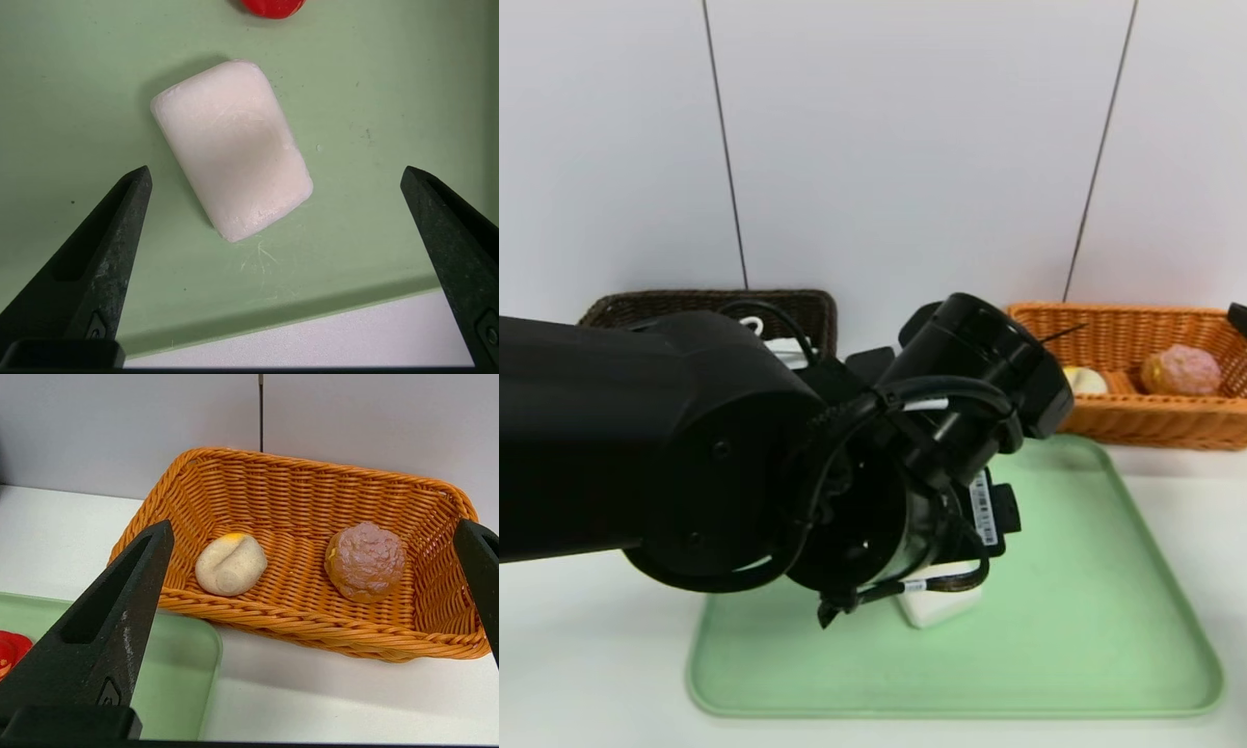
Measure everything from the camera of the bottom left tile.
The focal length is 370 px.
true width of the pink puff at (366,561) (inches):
2.8
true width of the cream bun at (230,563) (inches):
2.6
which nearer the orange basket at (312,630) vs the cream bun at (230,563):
orange basket
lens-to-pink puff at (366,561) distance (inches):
12.8
